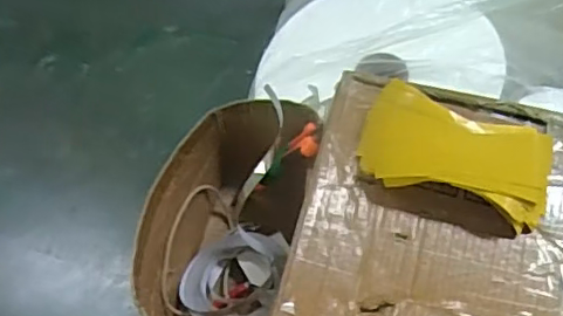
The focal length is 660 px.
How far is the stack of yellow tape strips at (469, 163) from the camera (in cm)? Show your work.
Opposite edges: (362, 123), (547, 189)
Actual span: about 17.1 cm
Span in pixels = sqrt((547 - 362)^2 + (189 - 123)^2) = 196 px
Depth = focal length * actual span / span in pixels = 660 * 17.1 / 196 = 57.6 cm
